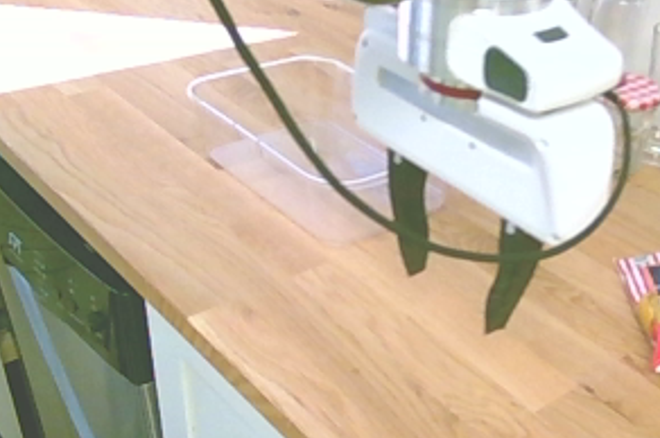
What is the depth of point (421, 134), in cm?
55.1
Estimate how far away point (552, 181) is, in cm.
47.5
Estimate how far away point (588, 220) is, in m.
0.492
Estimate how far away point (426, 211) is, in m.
0.611
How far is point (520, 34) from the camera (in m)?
0.453
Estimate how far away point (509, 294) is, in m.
0.564
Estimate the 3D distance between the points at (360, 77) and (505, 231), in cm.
14.6
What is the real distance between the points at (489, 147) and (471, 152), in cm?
1.7
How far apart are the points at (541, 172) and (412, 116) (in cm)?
11.1
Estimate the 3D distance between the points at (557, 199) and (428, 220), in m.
0.158
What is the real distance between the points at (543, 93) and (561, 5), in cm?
7.3
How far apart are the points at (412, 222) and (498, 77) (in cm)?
16.8
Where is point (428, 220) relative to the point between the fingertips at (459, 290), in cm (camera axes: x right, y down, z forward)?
-2.2, -4.9, 0.3
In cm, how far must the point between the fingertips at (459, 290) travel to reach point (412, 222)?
5.8
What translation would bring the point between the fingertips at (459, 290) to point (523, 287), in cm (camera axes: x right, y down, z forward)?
4.0, 0.0, -4.4
